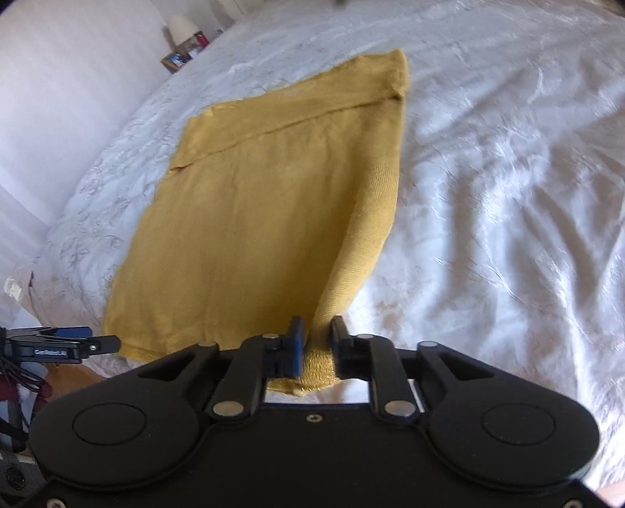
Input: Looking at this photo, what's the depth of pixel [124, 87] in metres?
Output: The distance from the camera to pixel [124, 87] is 1.28 metres.
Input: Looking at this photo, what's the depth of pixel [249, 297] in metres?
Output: The distance from the camera to pixel [249, 297] is 0.23 metres.
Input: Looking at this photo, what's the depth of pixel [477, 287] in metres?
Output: The distance from the camera to pixel [477, 287] is 0.17 metres.
